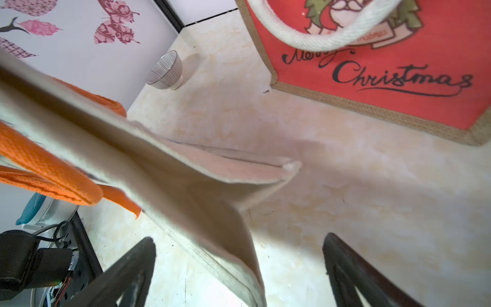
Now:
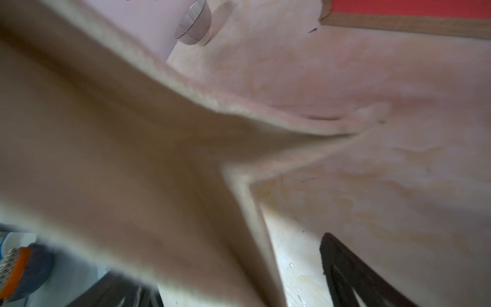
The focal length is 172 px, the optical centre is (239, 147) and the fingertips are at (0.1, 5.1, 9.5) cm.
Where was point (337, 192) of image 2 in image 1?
[291, 222]
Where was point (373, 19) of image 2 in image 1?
[305, 91]
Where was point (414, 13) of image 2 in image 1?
[327, 92]
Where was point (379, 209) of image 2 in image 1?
[318, 232]
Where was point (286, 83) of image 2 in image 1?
[248, 132]
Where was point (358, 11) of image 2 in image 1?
[295, 84]
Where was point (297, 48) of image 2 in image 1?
[255, 104]
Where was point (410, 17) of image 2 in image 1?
[325, 94]
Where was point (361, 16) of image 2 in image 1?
[297, 87]
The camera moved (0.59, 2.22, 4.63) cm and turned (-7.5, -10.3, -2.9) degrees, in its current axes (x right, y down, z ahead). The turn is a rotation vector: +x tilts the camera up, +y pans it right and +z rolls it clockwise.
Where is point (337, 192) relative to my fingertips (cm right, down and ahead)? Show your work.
Same point in image 1: (291, 222)
Lens distortion: small
Corrected for the turn = (291, 222) rotated by (7.5, 10.3, 2.9) degrees = (320, 204)
Parallax in x = 320 − 337 = -17 px
Pixels from centre = 320 − 239 = 81 px
Depth = (focal length × move right − pixels from centre × move ahead) / parallax = (172 × 0.59 − 81 × 4.63) / (-17) = (101.48 − 375.03) / (-17) = -273.55 / (-17) = 16.1 cm
Right of the camera ≈ 9.2 cm
Down from the camera ≈ 3.9 cm
Offset = (right, down, depth) − fingertips = (9.2, 3.9, 16.1) − (0.1, 5.1, 9.5) = (9.1, -1.2, 6.6) cm
Would the fingertips close on that exact spot? no
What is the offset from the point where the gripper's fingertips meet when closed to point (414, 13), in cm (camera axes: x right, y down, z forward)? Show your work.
Same point in image 1: (327, 92)
Lens distortion: small
Corrected for the turn = (327, 92) rotated by (7.5, 10.3, 2.9) degrees = (381, 63)
Parallax in y = 63 − 13 = 50 px
Pixels from centre = 63 − 147 = -84 px
Depth = (focal length × move down − pixels from centre × move ahead) / parallax = (172 × 2.22 − (-84) × 4.63) / 50 = (381.84 − (-388.92)) / 50 = 770.76 / 50 = 15.4 cm
Right of the camera ≈ 15.8 cm
Down from the camera ≈ -11.2 cm
Offset = (right, down, depth) − fingertips = (15.8, -11.2, 15.4) − (0.1, 5.1, 9.5) = (15.7, -16.3, 5.9) cm
Would the fingertips close on that exact spot? no
